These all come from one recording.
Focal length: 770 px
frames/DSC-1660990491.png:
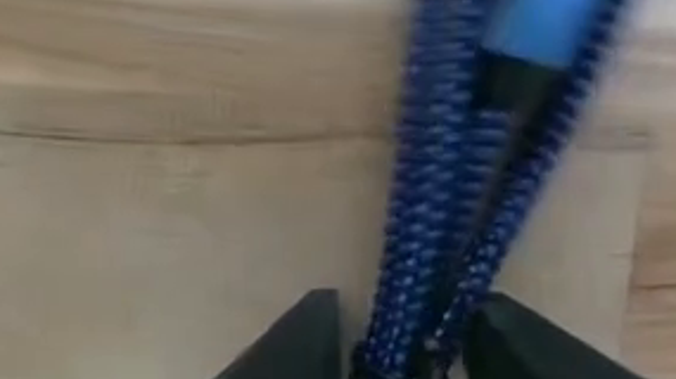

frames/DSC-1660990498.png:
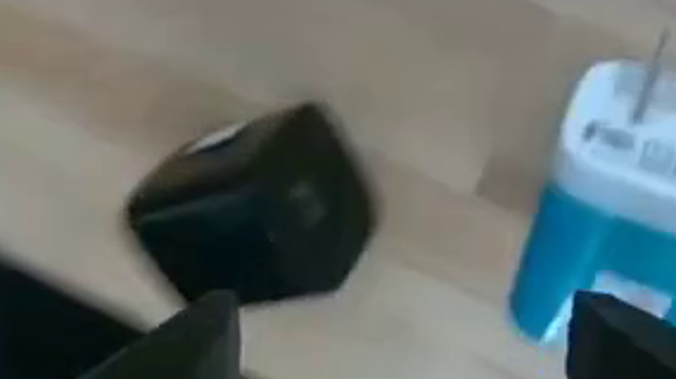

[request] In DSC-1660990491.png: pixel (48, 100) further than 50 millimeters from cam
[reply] Yes
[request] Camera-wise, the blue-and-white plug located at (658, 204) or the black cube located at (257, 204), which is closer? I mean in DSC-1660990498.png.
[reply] The blue-and-white plug
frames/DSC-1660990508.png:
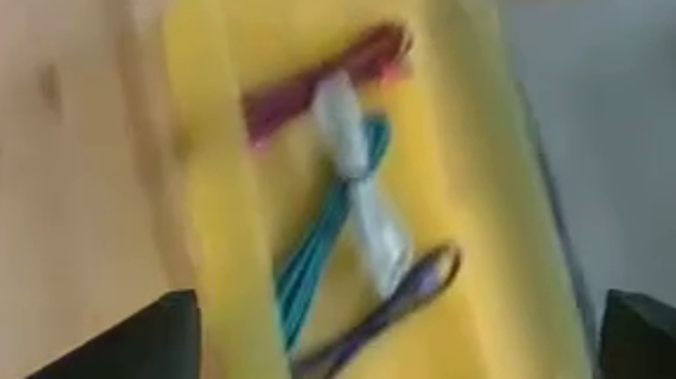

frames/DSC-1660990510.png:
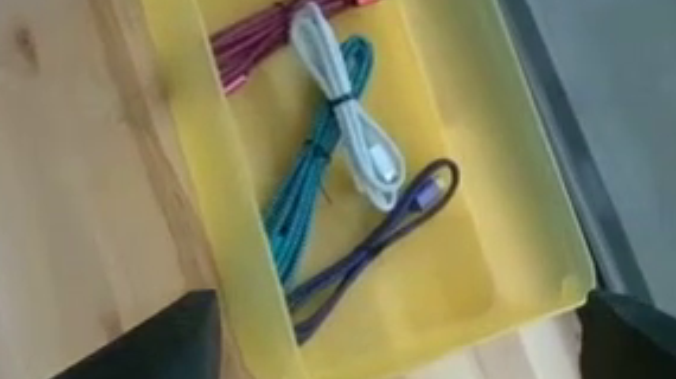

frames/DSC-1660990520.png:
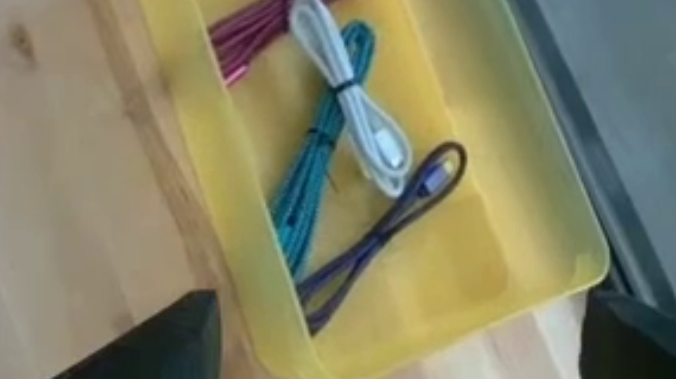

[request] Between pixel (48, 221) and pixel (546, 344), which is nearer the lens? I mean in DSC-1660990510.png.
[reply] Pixel (48, 221)
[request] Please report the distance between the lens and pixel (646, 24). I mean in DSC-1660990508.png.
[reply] 2400 millimeters
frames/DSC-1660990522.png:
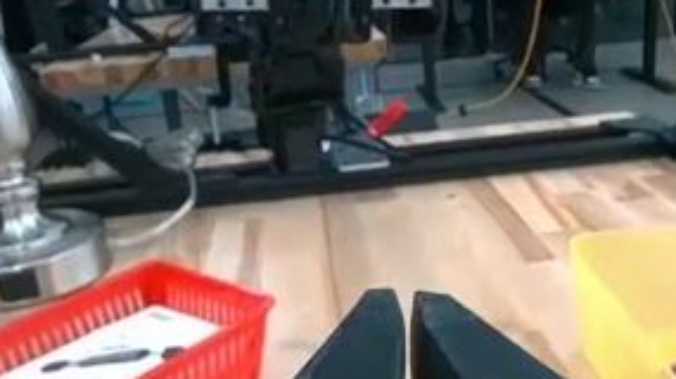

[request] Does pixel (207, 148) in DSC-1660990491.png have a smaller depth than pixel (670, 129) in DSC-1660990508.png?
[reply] Yes
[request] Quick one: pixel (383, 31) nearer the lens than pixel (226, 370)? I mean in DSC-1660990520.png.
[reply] No
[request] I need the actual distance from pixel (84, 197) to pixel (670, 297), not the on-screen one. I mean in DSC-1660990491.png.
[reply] 77 millimeters
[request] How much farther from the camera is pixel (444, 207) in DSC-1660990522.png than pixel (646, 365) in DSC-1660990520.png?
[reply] 609 millimeters
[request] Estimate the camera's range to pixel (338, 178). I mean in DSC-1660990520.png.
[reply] 416 millimeters
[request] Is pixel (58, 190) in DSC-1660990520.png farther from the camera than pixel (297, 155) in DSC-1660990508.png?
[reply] No
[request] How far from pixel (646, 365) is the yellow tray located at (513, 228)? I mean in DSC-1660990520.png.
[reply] 376 millimeters
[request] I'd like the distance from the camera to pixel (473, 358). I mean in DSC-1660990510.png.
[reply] 438 millimeters
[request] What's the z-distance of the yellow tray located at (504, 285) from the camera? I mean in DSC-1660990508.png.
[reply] 455 millimeters
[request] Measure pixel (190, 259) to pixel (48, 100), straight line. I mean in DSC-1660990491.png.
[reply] 27 millimeters
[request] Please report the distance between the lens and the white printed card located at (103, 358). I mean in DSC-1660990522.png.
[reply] 417 millimeters
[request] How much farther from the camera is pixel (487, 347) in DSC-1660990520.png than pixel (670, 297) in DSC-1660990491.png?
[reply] 334 millimeters
